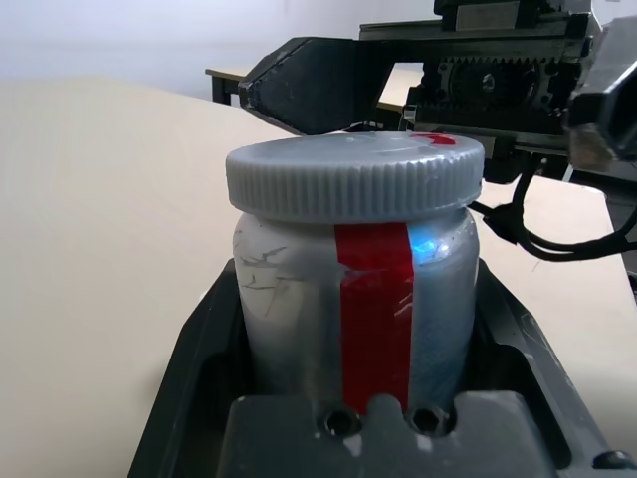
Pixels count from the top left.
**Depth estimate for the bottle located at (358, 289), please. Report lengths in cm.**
About 6.8 cm.

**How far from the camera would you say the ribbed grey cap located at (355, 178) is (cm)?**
About 6.7 cm.

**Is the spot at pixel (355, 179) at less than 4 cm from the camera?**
No.

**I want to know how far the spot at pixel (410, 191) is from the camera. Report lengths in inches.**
About 2.7 in.

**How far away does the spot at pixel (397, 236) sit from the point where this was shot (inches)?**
About 2.7 in.

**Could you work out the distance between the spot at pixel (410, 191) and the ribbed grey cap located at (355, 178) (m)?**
About 0.010 m.

